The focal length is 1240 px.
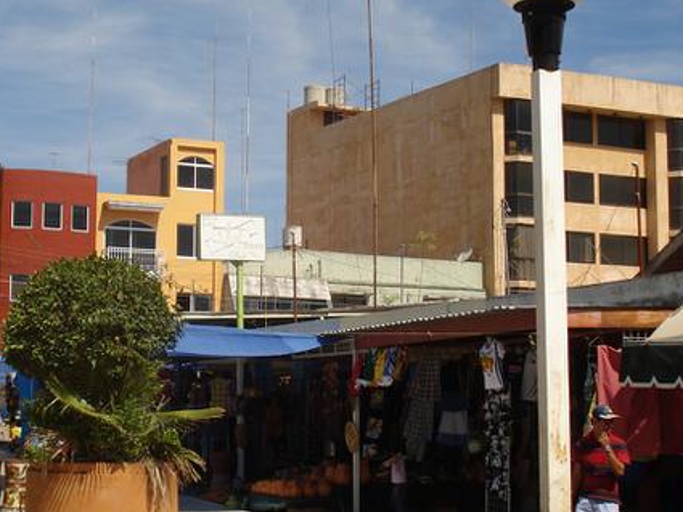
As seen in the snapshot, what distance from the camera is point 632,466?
14962mm

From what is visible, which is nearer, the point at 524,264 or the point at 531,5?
the point at 531,5

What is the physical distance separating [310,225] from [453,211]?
11.2 m

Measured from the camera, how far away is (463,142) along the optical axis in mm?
56116

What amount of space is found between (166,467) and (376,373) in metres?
5.87

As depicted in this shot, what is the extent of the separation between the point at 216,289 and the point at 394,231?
912 cm

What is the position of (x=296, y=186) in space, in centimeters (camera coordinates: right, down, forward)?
(-246, -376, 6762)

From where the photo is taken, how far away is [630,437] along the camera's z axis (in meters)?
12.8

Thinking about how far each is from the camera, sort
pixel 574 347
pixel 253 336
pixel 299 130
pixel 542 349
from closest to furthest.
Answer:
pixel 542 349 < pixel 574 347 < pixel 253 336 < pixel 299 130

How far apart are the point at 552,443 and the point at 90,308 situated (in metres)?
7.08

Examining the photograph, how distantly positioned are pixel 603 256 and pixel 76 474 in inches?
1892

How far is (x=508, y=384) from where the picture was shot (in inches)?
619

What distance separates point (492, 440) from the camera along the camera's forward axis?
15.5m

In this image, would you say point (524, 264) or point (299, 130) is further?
point (299, 130)

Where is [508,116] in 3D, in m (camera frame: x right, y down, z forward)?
(7.27, -6.10, 54.85)

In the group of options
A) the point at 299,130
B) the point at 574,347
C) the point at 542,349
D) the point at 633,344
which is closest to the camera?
the point at 542,349

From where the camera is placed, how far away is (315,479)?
18.5 meters

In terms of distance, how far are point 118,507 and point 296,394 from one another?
10.3m

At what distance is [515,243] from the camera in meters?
52.4

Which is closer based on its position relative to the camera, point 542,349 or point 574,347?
point 542,349

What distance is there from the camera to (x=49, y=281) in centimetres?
1136

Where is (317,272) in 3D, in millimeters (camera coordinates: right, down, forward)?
(-924, 612, 47309)

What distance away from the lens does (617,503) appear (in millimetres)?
10885
